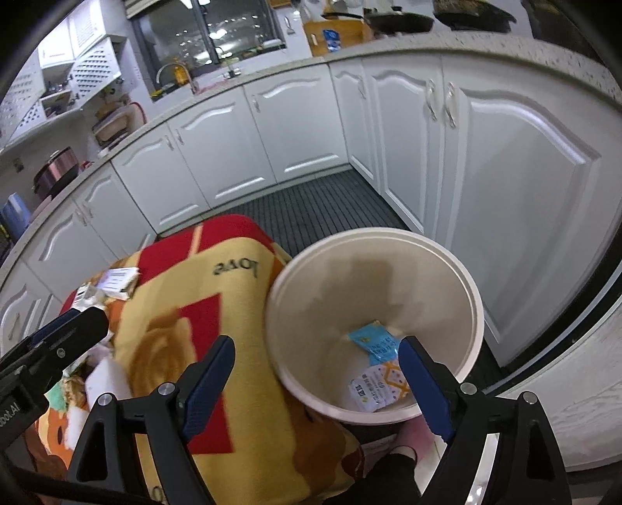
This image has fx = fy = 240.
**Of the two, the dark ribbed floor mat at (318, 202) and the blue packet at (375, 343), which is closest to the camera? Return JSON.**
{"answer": "blue packet"}

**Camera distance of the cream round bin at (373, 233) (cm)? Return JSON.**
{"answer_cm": 33.9}

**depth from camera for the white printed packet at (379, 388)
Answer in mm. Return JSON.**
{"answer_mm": 391}

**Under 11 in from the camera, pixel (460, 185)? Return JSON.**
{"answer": false}

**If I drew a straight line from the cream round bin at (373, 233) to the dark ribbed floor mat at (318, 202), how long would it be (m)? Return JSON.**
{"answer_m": 0.955}

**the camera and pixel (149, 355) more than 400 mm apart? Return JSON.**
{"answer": false}

